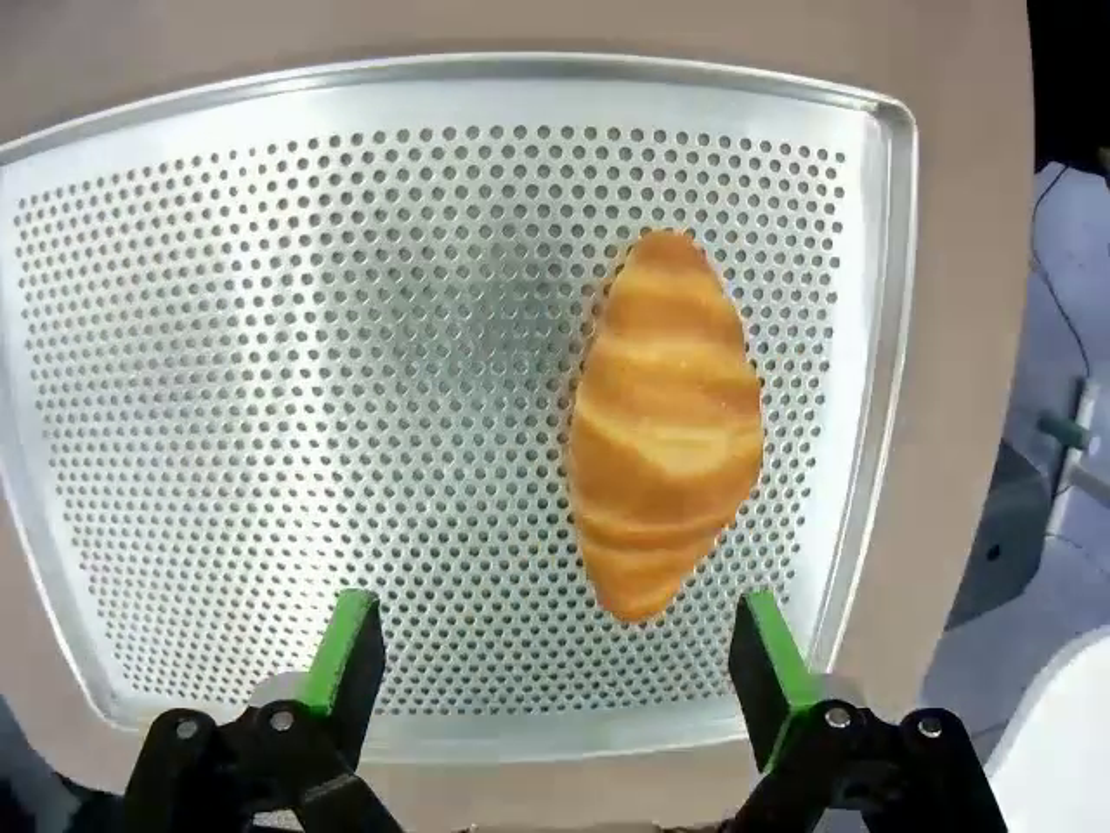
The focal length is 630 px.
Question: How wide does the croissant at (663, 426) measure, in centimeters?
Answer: ~6.6 centimeters

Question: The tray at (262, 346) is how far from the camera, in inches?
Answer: ~8.6 inches

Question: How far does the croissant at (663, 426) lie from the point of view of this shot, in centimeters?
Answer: ~19.1 centimeters

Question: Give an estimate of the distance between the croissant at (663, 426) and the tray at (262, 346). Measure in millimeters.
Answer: ~149 millimeters

